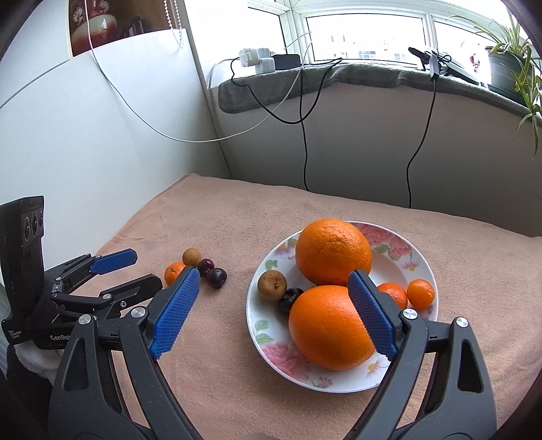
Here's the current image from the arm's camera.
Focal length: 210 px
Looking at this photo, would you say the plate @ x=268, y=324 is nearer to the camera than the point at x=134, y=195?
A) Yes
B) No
A

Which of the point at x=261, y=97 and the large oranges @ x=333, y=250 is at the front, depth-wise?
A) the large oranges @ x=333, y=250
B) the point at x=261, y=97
A

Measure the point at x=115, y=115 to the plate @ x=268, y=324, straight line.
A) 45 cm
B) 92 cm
A

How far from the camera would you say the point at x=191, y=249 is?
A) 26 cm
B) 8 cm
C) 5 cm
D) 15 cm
A

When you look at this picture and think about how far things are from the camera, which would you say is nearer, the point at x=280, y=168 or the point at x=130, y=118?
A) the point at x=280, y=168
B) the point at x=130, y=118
B

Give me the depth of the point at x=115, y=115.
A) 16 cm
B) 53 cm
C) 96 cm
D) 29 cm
D

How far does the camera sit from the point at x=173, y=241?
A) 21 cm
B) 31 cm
B

